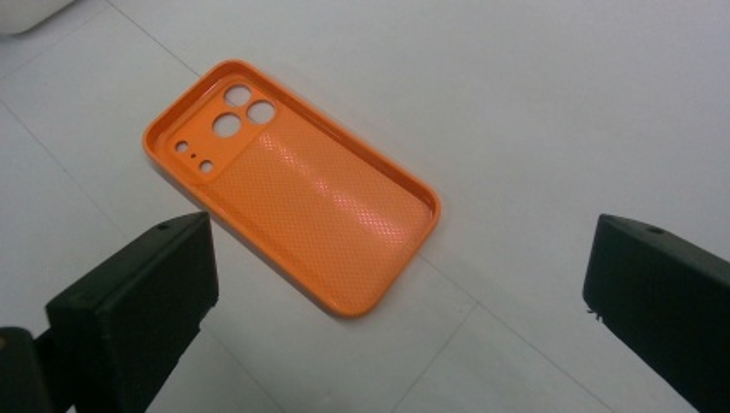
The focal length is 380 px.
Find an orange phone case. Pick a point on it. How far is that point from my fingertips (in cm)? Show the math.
Where the fingertips would meet: at (393, 227), depth ≈ 11.2 cm
Orange phone case: at (293, 186), depth ≈ 19.7 cm
Ahead = object depth − fingertip depth = 19.7 − 11.2 = 8.5 cm
Right of the fingertips ≈ -4.6 cm
Down from the fingertips ≈ -1.7 cm
Total distance = √(ahead² + right² + down²) = √(8.5² + (-4.6)² + (-1.7)²) = 9.8 cm
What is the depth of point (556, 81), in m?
0.217
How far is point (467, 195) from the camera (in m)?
0.194
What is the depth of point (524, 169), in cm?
19.7
